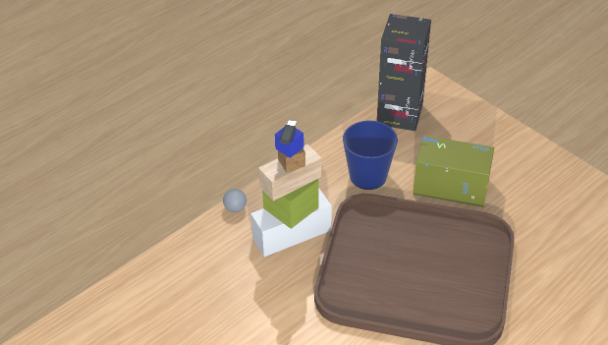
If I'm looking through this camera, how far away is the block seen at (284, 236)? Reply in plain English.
The camera's distance to the block seen at (284, 236) comes out to 1.52 meters.
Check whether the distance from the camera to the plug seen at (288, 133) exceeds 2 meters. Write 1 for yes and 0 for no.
0
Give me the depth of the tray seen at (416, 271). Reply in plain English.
In this image, the depth of the tray seen at (416, 271) is roughly 1.50 meters.
